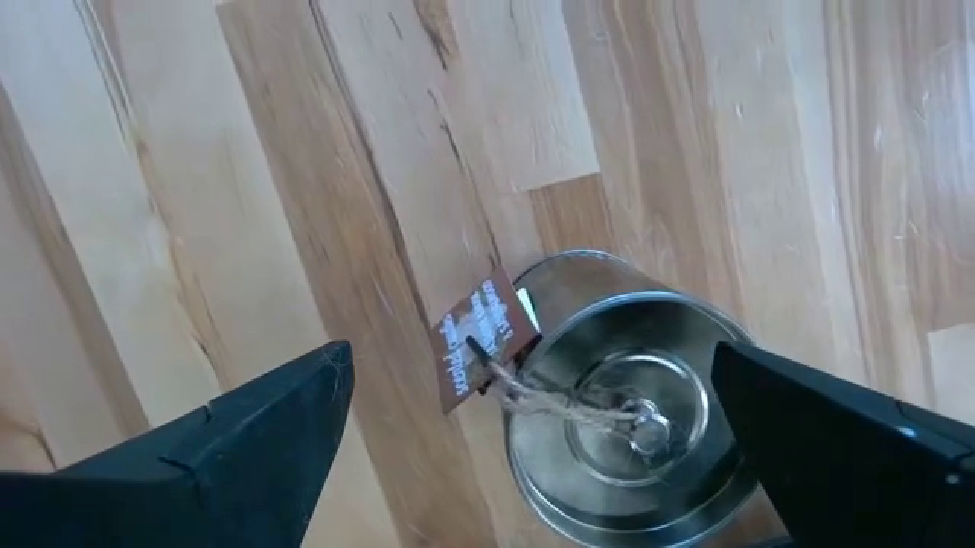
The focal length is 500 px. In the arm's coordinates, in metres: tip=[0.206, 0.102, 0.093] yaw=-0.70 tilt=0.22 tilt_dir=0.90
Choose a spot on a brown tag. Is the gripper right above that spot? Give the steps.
Brown tag: at (489, 318)
Going straight down, the gripper lands at: (538, 337)
Gap right in the image ≈ -0.013 m
Gap up in the image ≈ 0.000 m
Image right, in the arm's axes = (cos(yaw), sin(yaw)) = (cos(-0.70), sin(-0.70)) = (0.765, -0.644)
Image up, in the arm's axes = (-sin(yaw), cos(yaw)) = (0.644, 0.765)
Move = gap right × image right + gap up × image up = -0.013 × (0.765, -0.644) + 0.000 × (0.644, 0.765) = (-0.010, 0.008) m
Target = tip + move = (0.206, 0.102) + (-0.010, 0.008) = (0.196, 0.110) m
Distance to move = √((-0.010)² + 0.008²) = 0.013 m
Lined up (within 0.02 m)? 0.013 < 0.02, so yes
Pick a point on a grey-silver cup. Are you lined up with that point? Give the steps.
Grey-silver cup: at (645, 492)
Going straight down, the gripper lands at: (538, 337)
Gap right in the image ≈ 0.030 m
Gap up in the image ≈ -0.045 m
Image right, in the arm's axes = (cos(yaw), sin(yaw)) = (cos(-0.70), sin(-0.70)) = (0.765, -0.644)
Image up, in the arm's axes = (-sin(yaw), cos(yaw)) = (0.644, 0.765)
Move = gap right × image right + gap up × image up = 0.030 × (0.765, -0.644) + (-0.045) × (0.644, 0.765) = (-0.006, -0.054) m
Target = tip + move = (0.206, 0.102) + (-0.006, -0.054) = (0.200, 0.048) m
Distance to move = √((-0.006)² + (-0.054)²) = 0.054 m
Lined up (within 0.02 m)? 0.054 ≥ 0.02, so no
